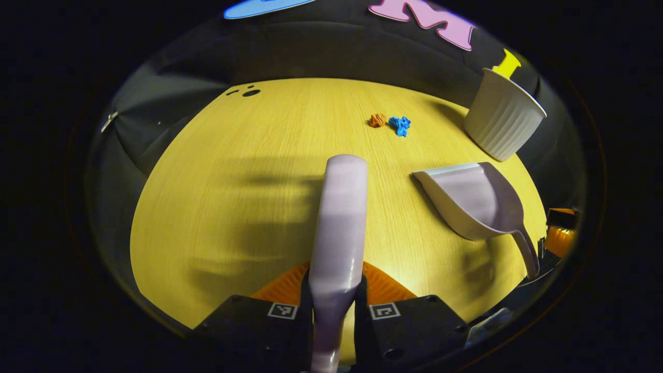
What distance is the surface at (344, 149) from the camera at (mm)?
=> roughly 251 millimetres
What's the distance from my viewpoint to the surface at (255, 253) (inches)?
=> roughly 6.3 inches
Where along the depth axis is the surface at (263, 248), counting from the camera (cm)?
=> roughly 16.5 centimetres
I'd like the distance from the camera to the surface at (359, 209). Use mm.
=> roughly 120 millimetres
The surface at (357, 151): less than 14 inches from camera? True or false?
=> true
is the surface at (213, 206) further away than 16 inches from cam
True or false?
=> false
